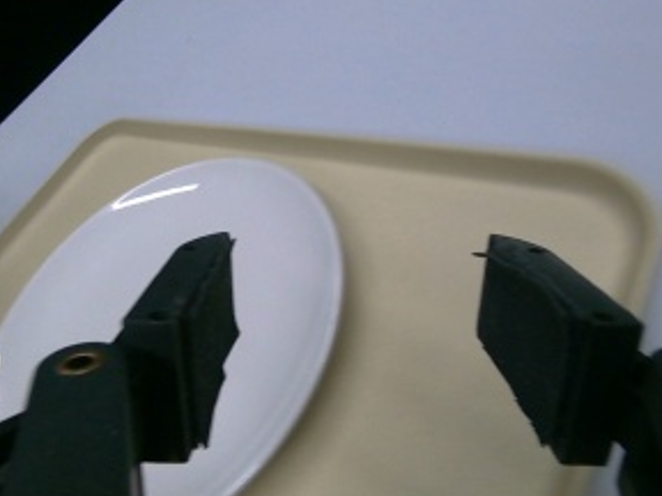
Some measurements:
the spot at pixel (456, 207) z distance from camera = 0.222 metres
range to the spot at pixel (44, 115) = 0.465 metres
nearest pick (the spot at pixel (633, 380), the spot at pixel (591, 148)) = the spot at pixel (633, 380)
